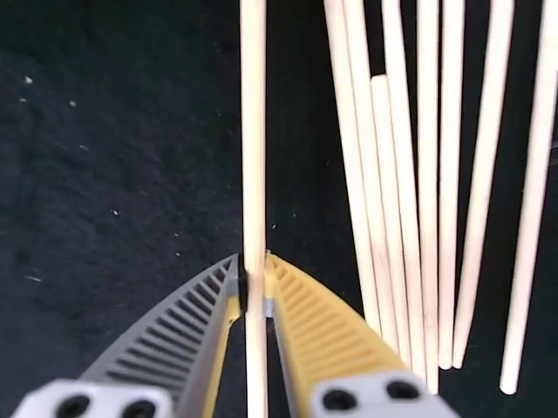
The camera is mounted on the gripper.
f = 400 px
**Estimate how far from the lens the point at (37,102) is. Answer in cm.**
~13.3 cm

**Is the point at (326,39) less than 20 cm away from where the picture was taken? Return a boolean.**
True

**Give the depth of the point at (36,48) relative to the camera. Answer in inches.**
~5.0 in

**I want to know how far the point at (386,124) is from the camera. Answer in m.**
~0.131 m

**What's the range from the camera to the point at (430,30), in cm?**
~12.1 cm

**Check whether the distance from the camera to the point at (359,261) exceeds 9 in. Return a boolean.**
False

